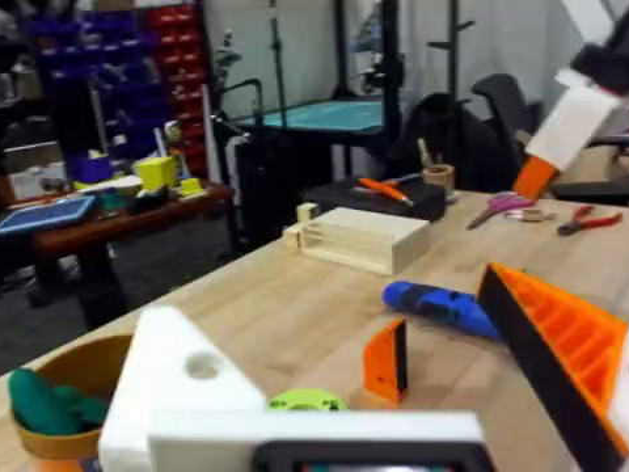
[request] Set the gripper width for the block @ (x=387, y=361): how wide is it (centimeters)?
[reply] 4.3
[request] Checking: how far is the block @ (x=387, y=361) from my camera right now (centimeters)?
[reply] 45.8
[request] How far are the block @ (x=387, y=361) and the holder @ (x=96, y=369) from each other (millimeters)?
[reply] 282
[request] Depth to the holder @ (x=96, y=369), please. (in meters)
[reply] 0.466
